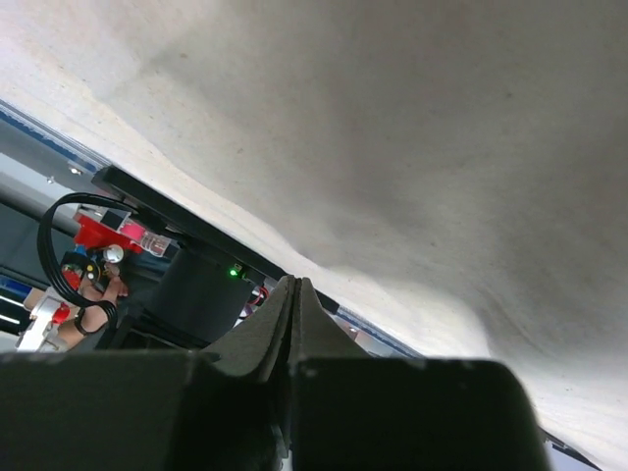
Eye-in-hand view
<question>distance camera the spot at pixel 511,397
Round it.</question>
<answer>3cm.</answer>
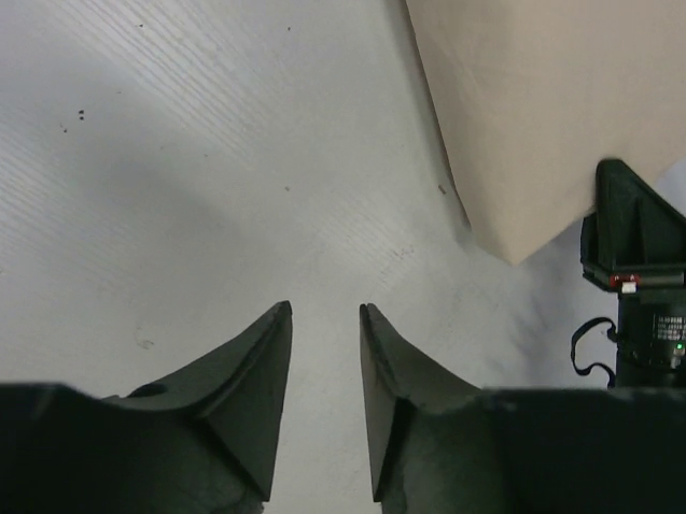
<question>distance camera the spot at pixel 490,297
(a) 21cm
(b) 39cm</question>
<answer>b</answer>
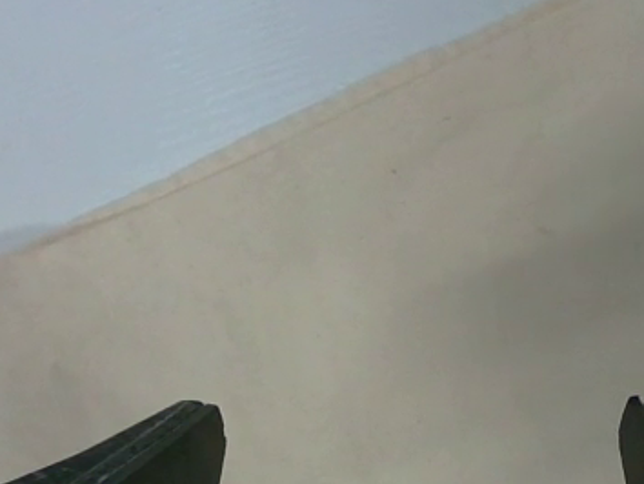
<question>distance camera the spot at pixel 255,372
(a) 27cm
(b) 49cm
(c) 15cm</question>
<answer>a</answer>
